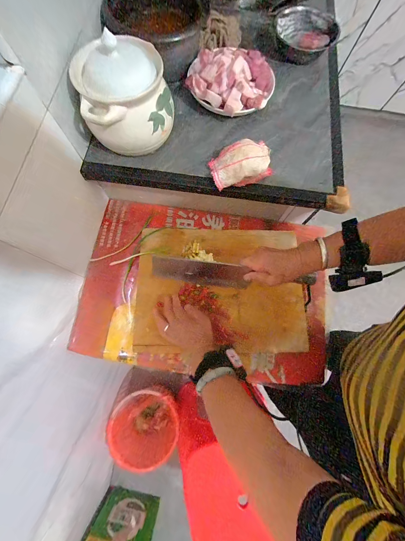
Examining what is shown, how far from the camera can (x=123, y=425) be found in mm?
827

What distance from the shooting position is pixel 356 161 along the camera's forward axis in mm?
1871

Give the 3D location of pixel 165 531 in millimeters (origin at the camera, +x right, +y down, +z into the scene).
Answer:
(-150, 1051, 840)

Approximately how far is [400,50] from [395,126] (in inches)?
20.99

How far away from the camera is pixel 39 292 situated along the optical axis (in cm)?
42.7

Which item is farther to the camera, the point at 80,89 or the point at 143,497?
the point at 143,497

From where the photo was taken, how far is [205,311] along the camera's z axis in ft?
1.579

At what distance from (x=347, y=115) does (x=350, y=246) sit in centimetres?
196.5

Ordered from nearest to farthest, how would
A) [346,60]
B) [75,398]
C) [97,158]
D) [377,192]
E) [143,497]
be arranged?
[97,158], [143,497], [75,398], [346,60], [377,192]

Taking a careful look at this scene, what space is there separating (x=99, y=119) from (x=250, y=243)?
1.304 ft

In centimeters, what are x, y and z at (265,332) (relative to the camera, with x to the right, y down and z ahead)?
(14.7, 14.4, 48.5)

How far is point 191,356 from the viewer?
470 mm

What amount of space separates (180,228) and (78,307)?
31.0 cm

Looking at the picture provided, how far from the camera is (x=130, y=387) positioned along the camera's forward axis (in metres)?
0.975

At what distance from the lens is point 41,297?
1.414 feet

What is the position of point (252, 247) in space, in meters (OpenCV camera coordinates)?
(0.129, -0.058, 0.536)

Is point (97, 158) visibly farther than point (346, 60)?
No

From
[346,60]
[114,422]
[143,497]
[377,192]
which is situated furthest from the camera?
[377,192]

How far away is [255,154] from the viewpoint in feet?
1.366

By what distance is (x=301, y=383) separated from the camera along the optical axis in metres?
0.475

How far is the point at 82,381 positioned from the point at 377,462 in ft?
4.477

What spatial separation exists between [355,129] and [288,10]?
161.4cm

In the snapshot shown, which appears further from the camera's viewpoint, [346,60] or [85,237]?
[346,60]
